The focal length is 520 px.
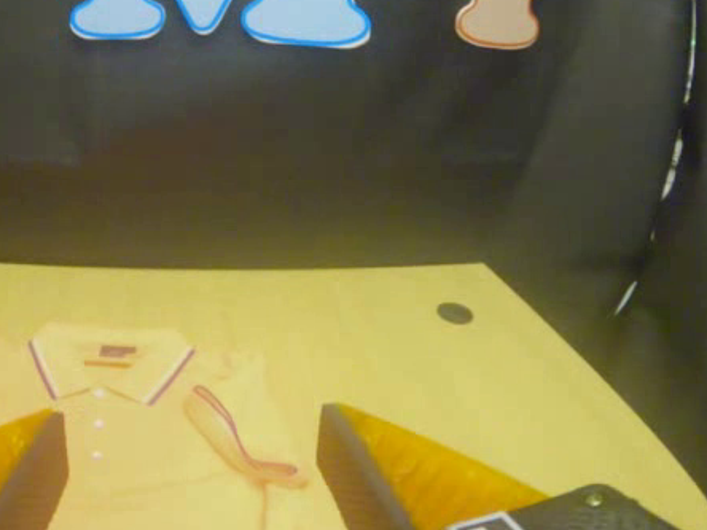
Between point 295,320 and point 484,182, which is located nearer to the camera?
point 295,320

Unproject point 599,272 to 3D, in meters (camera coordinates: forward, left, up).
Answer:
(0.848, -0.452, -0.029)

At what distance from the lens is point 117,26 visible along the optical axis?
0.47 m

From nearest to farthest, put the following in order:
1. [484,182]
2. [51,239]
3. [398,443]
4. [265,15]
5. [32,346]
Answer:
[398,443] < [32,346] < [265,15] < [51,239] < [484,182]

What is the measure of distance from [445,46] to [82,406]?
640 mm

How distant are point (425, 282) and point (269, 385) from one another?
1.126 feet

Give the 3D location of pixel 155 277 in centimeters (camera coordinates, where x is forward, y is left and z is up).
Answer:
(65.4, 26.5, -2.3)

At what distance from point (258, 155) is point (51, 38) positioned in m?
0.30

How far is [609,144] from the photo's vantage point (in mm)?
744

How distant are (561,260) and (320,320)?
45.6 centimetres

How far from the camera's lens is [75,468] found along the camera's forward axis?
1.162ft

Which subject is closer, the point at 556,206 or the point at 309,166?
the point at 309,166

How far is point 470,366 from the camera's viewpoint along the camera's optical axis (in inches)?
24.11

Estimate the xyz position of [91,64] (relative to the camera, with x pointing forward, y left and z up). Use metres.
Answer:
(0.486, 0.289, 0.262)

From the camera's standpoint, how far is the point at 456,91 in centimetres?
66.1

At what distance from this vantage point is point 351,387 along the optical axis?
21.49 inches

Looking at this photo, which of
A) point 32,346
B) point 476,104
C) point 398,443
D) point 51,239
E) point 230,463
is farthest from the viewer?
point 476,104

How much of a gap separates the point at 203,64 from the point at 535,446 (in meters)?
0.61

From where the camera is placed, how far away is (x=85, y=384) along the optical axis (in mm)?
446

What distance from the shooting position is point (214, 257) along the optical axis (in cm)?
69.6

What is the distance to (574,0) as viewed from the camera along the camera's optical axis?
0.62m

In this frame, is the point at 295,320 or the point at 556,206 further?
the point at 556,206

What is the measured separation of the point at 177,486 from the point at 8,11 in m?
0.60
